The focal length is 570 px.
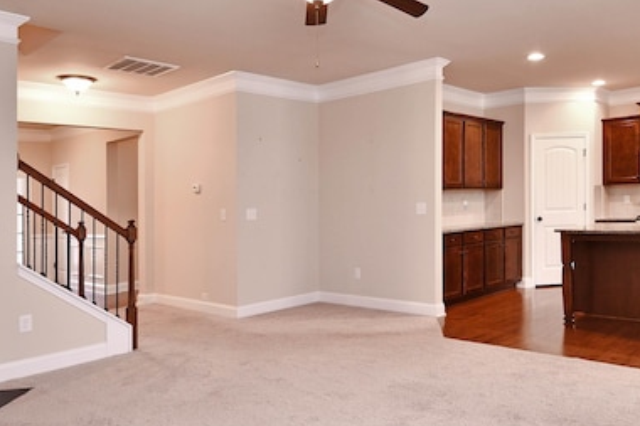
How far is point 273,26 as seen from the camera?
4.61m

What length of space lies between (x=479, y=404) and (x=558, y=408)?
446mm

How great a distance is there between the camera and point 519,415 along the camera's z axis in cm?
302

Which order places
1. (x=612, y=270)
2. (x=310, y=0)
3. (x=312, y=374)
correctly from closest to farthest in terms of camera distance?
(x=310, y=0)
(x=312, y=374)
(x=612, y=270)

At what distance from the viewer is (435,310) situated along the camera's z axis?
18.9ft

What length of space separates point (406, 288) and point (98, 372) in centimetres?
305

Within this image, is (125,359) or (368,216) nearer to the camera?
(125,359)

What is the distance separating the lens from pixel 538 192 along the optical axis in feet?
24.3

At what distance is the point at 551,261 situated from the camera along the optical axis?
7.39 m

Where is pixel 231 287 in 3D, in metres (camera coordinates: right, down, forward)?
(-0.92, 0.79, 6.20)

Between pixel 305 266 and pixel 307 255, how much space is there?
14 centimetres

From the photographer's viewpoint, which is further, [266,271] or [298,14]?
[266,271]

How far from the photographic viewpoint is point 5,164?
4394 millimetres

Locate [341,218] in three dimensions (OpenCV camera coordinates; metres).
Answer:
(0.26, 0.06, 6.69)

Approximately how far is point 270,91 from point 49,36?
2231 mm

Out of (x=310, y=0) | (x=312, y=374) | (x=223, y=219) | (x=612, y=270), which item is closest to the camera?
(x=310, y=0)

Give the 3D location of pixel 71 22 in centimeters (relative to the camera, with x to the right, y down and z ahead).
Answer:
(-186, -145, 462)

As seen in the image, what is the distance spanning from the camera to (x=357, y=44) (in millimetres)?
5117

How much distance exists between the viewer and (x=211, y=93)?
21.3ft

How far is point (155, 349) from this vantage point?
16.2 ft

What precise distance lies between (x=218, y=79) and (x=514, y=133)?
155 inches

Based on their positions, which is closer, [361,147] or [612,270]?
[612,270]

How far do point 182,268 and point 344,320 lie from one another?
223 cm
